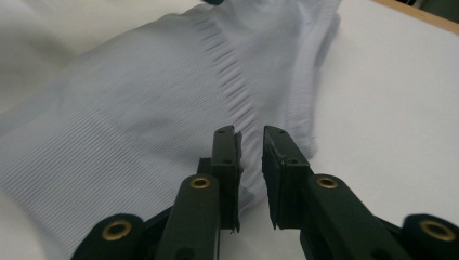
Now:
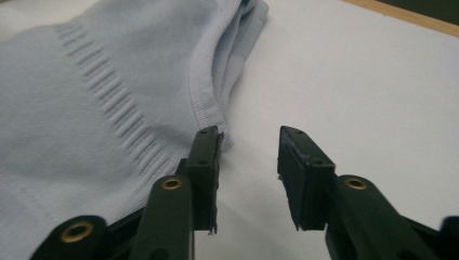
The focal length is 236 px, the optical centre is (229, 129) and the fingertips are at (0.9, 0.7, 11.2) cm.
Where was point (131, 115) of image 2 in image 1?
[247, 116]
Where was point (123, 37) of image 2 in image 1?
[247, 40]
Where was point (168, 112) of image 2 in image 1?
[270, 119]
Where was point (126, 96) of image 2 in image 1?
[246, 98]
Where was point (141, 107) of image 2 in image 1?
[255, 111]
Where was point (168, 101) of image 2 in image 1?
[273, 108]
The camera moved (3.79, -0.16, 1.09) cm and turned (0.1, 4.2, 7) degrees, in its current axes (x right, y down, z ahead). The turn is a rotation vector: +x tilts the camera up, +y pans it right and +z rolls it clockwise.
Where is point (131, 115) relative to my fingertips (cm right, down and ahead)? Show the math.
Match in image 1: (247, 116)
Lens distortion: small
With the camera's turn undone = (247, 116) rotated by (-0.1, -4.2, -7) degrees = (228, 115)
Parallax in x = 228 - 131 = 97 px
Pixels from centre = 228 - 229 = -1 px
Depth = (focal length * move right - pixels from centre * move ahead) / parallax = (236 * 3.79 - (-1) * 1.09) / 97 = (894.44 - (-1.09)) / 97 = 895.53 / 97 = 9.2 cm
Right of the camera = (x - centre x) * depth / focal length = (131 - 229) * 9.2 / 236 = -3.8 cm
Down from the camera = (y - centre y) * depth / focal length = (115 - 129) * 9.2 / 236 = -0.5 cm
Offset = (right, down, depth) - fingertips = (-3.8, -0.5, 9.2) - (0.9, 0.7, 11.2) = (-4.7, -1.2, -2.0) cm
Is that point where the fingertips would close? maybe
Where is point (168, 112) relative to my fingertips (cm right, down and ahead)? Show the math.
Match in image 1: (270, 119)
Lens distortion: small
With the camera's turn undone = (270, 119) rotated by (-0.1, -4.2, -7) degrees = (251, 116)
Parallax in x = 251 - 168 = 83 px
Pixels from centre = 251 - 229 = 22 px
Depth = (focal length * move right - pixels from centre * move ahead) / parallax = (236 * 3.79 - 22 * 1.09) / 83 = (894.44 - 23.98) / 83 = 870.46 / 83 = 10.5 cm
Right of the camera = (x - centre x) * depth / focal length = (168 - 229) * 10.5 / 236 = -2.7 cm
Down from the camera = (y - centre y) * depth / focal length = (112 - 129) * 10.5 / 236 = -0.8 cm
Offset = (right, down, depth) - fingertips = (-2.7, -0.8, 10.5) - (0.9, 0.7, 11.2) = (-3.6, -1.5, -0.7) cm
Is that point where the fingertips would close? maybe
